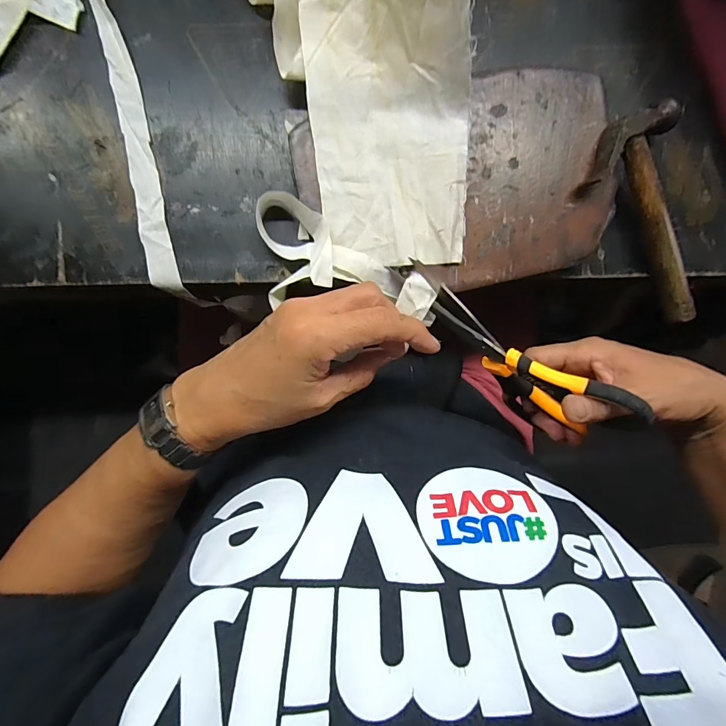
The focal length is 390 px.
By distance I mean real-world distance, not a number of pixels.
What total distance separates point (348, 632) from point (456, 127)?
33.5 cm

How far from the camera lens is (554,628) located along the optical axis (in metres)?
0.173

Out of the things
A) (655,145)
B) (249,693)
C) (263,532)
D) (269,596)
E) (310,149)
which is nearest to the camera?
(249,693)

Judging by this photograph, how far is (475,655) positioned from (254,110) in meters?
0.379

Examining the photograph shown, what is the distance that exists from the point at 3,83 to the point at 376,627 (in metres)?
0.441

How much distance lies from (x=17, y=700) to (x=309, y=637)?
144 millimetres

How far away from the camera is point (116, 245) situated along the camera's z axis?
1.001ft

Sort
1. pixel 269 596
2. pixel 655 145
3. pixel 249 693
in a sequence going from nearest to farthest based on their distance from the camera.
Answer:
pixel 249 693
pixel 269 596
pixel 655 145

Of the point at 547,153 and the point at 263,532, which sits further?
the point at 547,153

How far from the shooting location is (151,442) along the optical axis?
232 millimetres

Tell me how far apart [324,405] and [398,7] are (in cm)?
27.6

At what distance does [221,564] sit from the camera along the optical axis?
189mm

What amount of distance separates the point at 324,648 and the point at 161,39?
1.380ft

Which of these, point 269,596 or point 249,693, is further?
point 269,596

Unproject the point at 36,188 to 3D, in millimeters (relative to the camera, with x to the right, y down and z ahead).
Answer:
(-252, -136, 296)

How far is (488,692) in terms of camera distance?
0.513 feet

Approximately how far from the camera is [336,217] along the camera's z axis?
0.300m

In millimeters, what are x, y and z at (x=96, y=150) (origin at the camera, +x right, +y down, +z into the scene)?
(-210, -169, 300)

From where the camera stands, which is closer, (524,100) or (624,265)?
(524,100)

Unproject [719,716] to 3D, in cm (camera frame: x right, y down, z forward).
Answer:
(12.6, 12.4, 14.6)

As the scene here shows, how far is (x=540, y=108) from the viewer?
0.316 metres

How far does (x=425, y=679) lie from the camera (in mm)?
158

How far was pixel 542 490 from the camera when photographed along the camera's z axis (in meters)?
0.227
